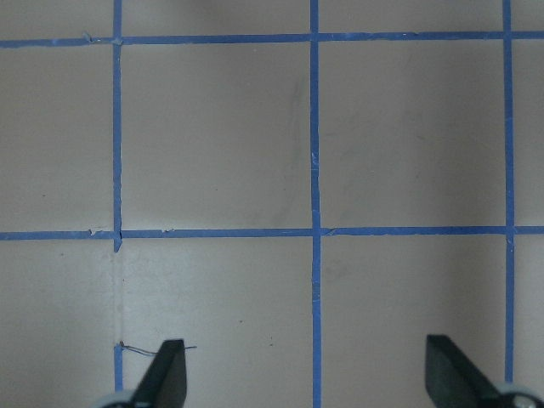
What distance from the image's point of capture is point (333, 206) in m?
0.49

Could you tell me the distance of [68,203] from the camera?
0.49 meters

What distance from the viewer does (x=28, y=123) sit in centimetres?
49.0

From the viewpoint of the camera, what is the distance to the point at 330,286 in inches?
19.21

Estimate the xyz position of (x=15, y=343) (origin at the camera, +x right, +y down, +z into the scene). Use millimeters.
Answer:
(-324, 176, 494)

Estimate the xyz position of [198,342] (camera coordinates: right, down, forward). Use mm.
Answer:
(-93, 171, 491)

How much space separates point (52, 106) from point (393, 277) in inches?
18.58

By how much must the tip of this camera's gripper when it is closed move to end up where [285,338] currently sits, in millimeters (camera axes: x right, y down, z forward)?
(2, 109, 329)

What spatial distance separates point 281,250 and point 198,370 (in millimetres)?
182

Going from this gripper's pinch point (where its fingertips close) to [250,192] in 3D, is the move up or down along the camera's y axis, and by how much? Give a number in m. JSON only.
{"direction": "up", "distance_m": 0.072}

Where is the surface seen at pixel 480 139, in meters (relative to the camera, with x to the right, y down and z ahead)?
(0.253, -0.079, 0.484)

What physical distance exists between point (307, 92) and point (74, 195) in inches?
12.42

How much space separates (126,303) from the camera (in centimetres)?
49.1

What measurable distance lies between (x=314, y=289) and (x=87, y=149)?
33.1cm

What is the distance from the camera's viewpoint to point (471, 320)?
19.14 inches

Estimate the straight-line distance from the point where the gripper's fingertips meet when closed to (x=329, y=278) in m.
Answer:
0.33

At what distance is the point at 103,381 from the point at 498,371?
49.1cm

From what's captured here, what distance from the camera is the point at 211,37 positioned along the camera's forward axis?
486 mm

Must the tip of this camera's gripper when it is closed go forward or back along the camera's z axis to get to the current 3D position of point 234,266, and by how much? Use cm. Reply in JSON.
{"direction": "forward", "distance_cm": 32.9}

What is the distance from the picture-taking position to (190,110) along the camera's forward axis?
1.599ft

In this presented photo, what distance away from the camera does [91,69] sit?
0.49 m

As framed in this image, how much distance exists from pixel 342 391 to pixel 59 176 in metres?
0.44
